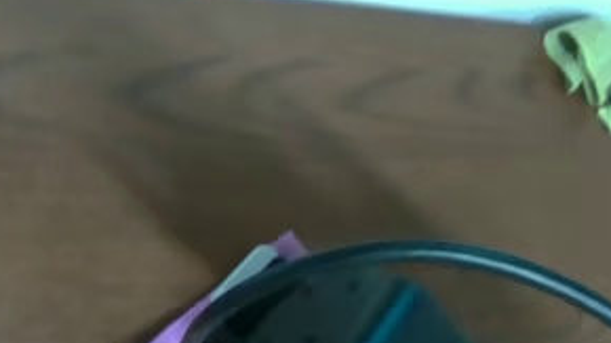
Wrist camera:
[INFO] the surface at x=76, y=59 camera range: 50.7 cm.
[INFO] the surface at x=489, y=316 camera range: 58.8 cm.
[INFO] the surface at x=116, y=55 camera range: 52.2 cm.
[INFO] the surface at x=186, y=146 camera range: 52.0 cm.
[INFO] the surface at x=491, y=62 camera range: 71.8 cm.
[INFO] the surface at x=491, y=184 camera range: 65.0 cm.
[INFO] the surface at x=582, y=253 camera distance: 66.9 cm.
[INFO] 3D distance between the surface at x=582, y=253 and the surface at x=491, y=184: 11.8 cm.
